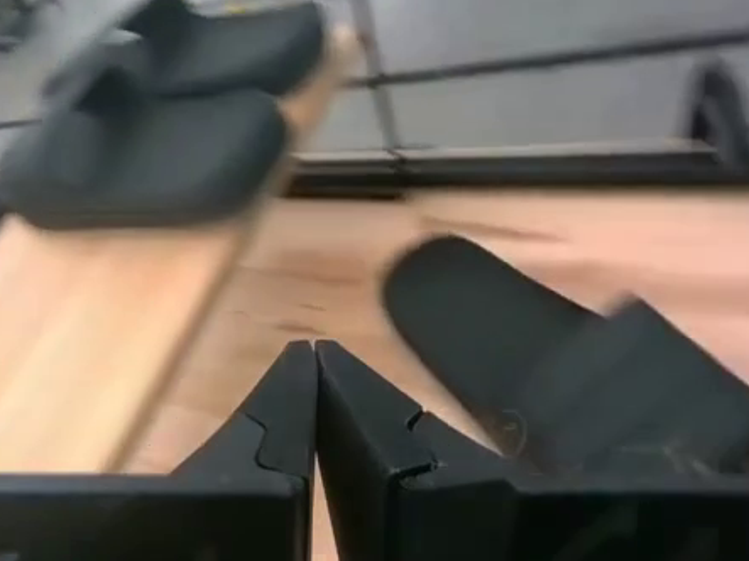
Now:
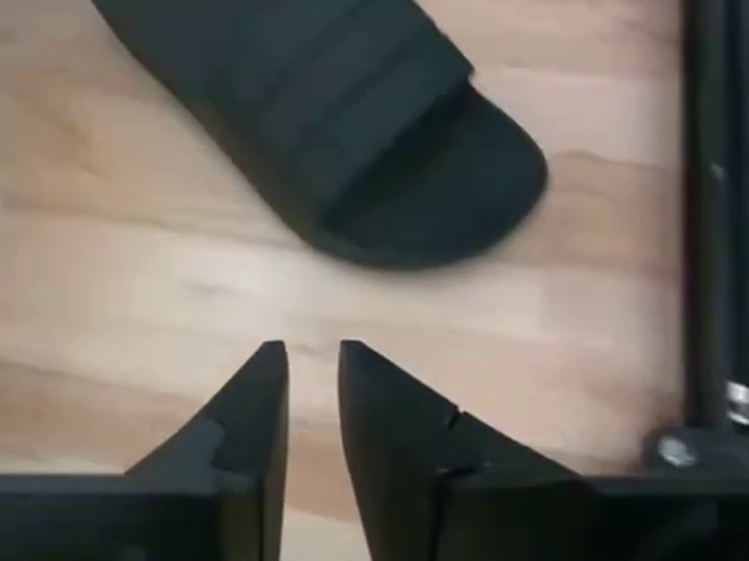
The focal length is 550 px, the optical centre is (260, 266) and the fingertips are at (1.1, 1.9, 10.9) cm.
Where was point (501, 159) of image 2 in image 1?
out of view
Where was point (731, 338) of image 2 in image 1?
out of view
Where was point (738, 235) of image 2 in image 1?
out of view
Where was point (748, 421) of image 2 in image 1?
out of view
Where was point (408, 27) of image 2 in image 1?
[699, 372]
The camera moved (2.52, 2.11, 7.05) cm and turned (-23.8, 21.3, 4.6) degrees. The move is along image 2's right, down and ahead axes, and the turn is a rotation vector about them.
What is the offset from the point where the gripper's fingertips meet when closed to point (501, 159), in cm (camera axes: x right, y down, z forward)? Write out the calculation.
Match in image 1: out of view, so can't triangulate
Depth ≈ 23.5 cm
Right of the camera = (x - centre x) × depth / focal length = (501 - 260) × 23.5 / 550 = 10.3 cm
Down from the camera = (y - centre y) × depth / focal length = (159 - 266) × 23.5 / 550 = -4.6 cm
Offset = (right, down, depth) - fingertips = (10.3, -4.6, 23.5) - (1.1, 1.9, 10.9) = (9.2, -6.5, 12.6) cm
Would closing now pinch that exact spot? no
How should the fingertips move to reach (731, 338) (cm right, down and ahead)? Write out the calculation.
Match in image 1: out of view, so can't triangulate
Depth ≈ 21.1 cm
Right of the camera ≈ 18.3 cm
Down from the camera ≈ 2.8 cm
Offset = (right, down, depth) - fingertips = (18.3, 2.8, 21.1) - (1.1, 1.9, 10.9) = (17.2, 0.9, 10.2) cm
Would closing now pinch that exact spot? no
